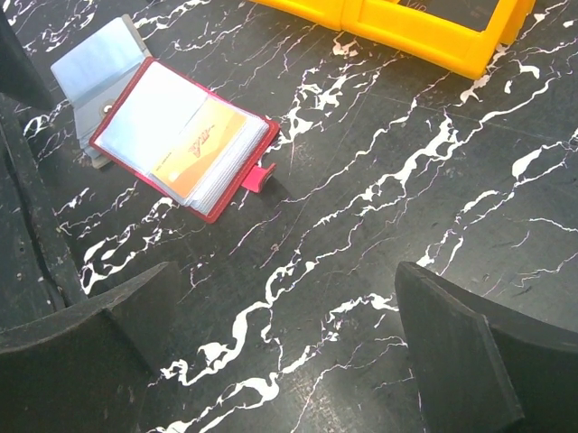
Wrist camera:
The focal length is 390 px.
In the real world, how long is the gold VIP card near 215,125? A rough figure will do.
3 inches
Measure the straight-line distance from the gold VIP card near 215,125 to the red card holder near 247,179. A rough figure will do.
2 inches
